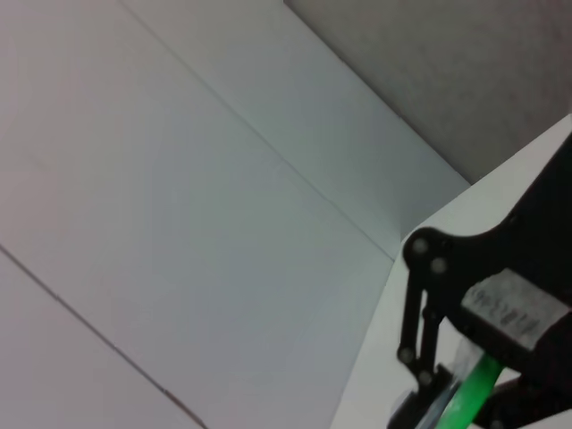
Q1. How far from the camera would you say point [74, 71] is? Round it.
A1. It's roughly 0.56 meters from the lens.

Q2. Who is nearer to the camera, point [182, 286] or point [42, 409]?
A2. Point [42, 409], by the look of it.

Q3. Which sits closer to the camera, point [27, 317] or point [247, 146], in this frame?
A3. point [27, 317]

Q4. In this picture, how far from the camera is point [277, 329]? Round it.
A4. 0.56 meters from the camera.

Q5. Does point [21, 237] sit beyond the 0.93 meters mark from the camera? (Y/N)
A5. N

